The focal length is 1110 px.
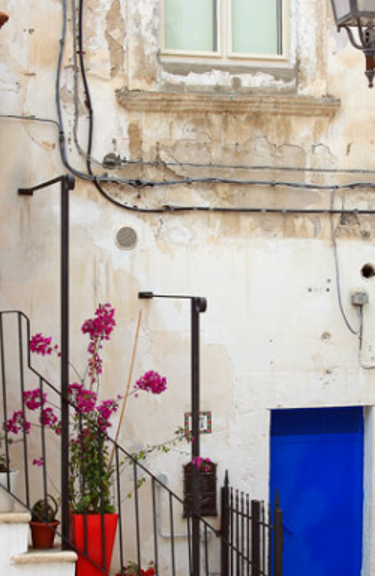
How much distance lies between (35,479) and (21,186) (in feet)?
6.59

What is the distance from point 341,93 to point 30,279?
2.70 metres

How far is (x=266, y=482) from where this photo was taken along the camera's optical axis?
26.9ft

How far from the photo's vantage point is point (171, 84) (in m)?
8.03

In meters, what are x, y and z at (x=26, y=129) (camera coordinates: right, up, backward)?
(-1.11, 1.09, -7.72)

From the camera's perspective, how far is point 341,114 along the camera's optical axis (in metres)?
8.29

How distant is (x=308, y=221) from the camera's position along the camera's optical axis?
8233 mm

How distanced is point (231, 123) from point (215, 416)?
213 centimetres

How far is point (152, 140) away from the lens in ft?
26.1

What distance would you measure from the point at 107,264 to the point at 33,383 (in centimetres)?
98

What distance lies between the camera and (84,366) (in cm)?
779

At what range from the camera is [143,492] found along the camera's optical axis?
790 cm

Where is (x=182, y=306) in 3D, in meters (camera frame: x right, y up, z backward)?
(-0.04, -0.13, -8.00)

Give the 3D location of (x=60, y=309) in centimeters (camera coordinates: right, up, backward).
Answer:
(-81, -14, -720)

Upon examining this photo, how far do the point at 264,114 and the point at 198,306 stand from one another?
6.60ft

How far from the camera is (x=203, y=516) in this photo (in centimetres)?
790

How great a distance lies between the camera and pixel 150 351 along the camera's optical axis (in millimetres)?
7964

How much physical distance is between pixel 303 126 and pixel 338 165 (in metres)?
0.40
